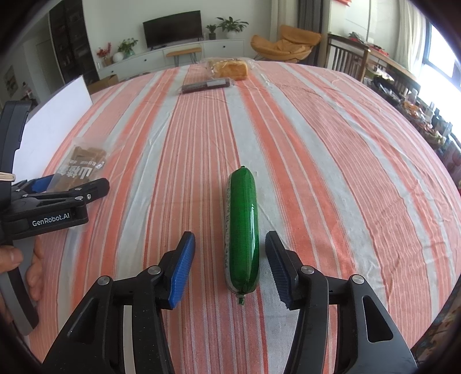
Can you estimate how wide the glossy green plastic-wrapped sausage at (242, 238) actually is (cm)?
2.1 cm
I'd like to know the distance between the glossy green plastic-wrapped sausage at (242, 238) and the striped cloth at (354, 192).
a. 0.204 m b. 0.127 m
b
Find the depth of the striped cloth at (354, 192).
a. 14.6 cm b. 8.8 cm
a
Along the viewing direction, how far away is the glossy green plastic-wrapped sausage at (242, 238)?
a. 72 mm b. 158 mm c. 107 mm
c
